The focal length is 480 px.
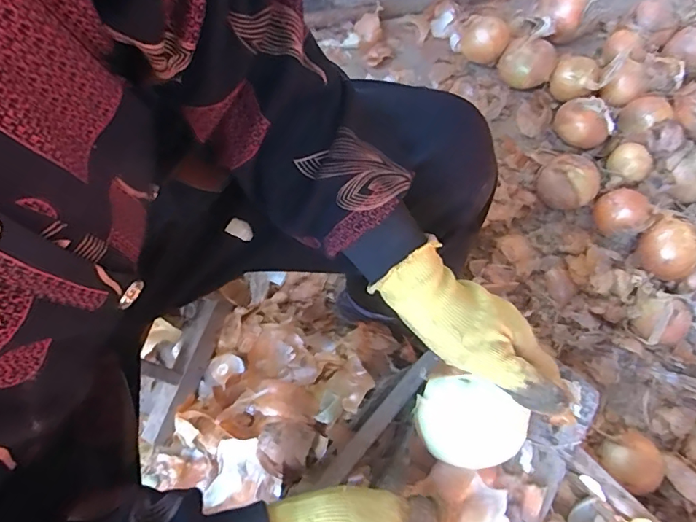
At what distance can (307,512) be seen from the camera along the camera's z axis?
0.901ft

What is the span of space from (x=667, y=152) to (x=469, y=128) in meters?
0.57

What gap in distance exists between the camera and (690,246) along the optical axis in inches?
26.96

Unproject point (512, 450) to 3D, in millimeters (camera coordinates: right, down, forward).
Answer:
(120, 137, 349)

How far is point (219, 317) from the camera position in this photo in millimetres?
673

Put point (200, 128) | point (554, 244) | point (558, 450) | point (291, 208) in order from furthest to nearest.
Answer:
point (554, 244) → point (558, 450) → point (291, 208) → point (200, 128)

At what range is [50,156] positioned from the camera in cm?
17.7

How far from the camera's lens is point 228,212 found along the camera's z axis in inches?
13.36

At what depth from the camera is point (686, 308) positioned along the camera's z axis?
675 millimetres

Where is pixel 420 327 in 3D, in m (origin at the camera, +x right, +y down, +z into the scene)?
(0.047, 0.043, 0.312)

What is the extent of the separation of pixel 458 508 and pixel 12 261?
0.33m

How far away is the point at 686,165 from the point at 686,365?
30.1 cm

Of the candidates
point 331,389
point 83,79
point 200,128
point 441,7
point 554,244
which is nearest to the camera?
point 83,79

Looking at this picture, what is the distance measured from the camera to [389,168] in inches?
11.43

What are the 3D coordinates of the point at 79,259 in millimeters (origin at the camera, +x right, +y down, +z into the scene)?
(-110, 0, 196)

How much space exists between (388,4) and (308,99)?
0.67 meters

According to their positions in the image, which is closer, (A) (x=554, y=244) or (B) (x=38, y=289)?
(B) (x=38, y=289)

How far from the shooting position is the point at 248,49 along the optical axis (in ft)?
0.81

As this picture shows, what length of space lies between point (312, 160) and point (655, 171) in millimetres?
691

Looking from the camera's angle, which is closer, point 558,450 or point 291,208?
point 291,208

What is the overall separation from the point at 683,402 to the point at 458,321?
0.59 m

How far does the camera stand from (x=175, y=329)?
0.66 metres

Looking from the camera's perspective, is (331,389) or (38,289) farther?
(331,389)
